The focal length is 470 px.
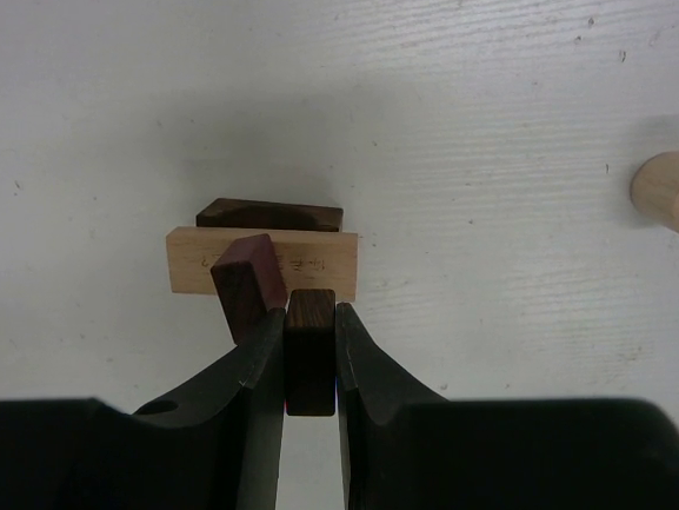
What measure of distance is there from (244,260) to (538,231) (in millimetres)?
137

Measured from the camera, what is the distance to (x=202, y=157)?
0.21m

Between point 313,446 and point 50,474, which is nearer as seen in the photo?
point 50,474

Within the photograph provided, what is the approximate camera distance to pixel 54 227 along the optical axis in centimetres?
22.7

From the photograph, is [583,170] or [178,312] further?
[178,312]

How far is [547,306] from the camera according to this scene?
225 millimetres

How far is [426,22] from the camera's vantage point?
0.606ft

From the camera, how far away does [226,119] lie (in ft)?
0.67

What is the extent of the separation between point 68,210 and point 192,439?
0.716ft

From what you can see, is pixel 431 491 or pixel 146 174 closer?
pixel 431 491

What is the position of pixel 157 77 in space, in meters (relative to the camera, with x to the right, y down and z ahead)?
(-0.079, -0.077, 0.198)

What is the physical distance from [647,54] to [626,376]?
151 mm

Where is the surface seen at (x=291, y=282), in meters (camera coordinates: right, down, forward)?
(-0.019, 0.011, 0.182)

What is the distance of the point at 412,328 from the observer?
234mm

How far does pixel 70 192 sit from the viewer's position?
0.22 m

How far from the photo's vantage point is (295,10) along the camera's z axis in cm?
18.6

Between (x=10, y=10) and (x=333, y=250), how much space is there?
0.17 m
